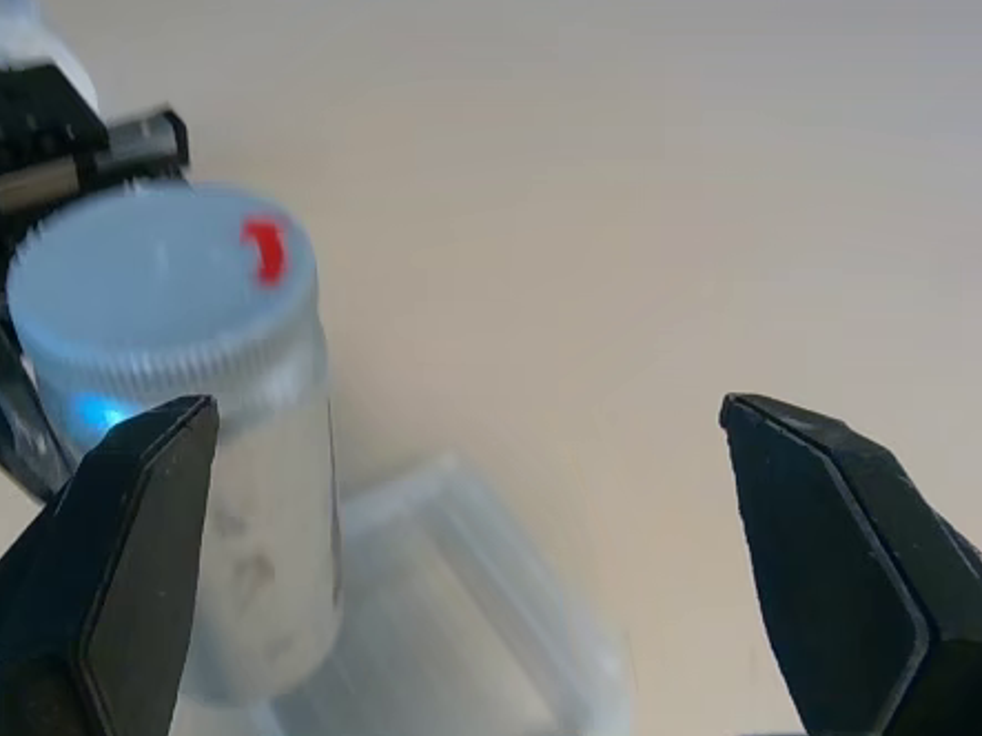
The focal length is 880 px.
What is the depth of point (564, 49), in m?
0.642
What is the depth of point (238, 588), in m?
0.173
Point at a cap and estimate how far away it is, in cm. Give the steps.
Location: (158, 291)
Edge pixels: (7, 290), (315, 290)
Span in pixels = 315 - 7 = 308 px
Real span ≈ 4.9 cm
Distance from the camera = focal length · real span / span in pixels = 880 · 4.9 / 308 = 14.0 cm
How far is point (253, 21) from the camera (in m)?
0.659
